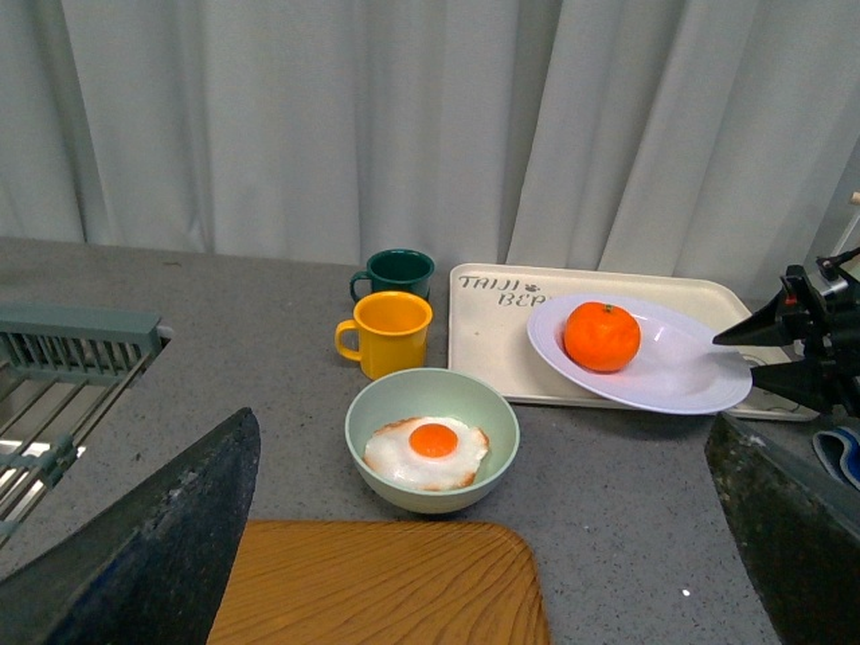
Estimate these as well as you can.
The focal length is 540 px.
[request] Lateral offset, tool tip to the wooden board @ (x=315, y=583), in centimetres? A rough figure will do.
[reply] 8 left
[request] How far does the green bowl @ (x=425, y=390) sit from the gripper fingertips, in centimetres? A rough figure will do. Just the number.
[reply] 37
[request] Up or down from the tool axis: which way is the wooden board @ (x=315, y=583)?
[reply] down
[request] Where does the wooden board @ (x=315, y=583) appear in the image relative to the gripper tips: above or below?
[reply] below
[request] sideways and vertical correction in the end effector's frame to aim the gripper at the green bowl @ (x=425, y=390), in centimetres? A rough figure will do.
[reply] 1 left / 21 down
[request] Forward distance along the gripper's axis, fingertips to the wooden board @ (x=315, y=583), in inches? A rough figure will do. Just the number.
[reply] 5
